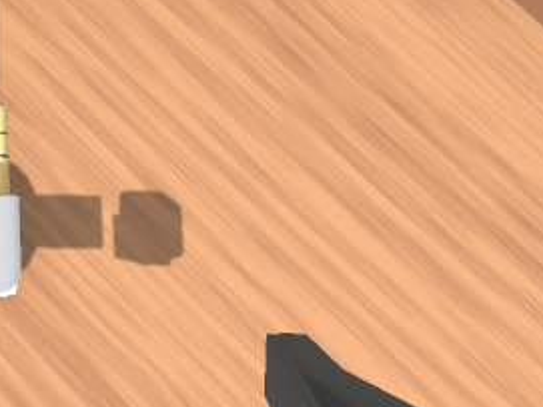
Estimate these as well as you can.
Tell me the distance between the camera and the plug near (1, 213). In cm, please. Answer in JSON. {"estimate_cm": 18.7}
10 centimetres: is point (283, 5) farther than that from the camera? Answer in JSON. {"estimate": true}
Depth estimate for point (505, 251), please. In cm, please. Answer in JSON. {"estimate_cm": 23.4}
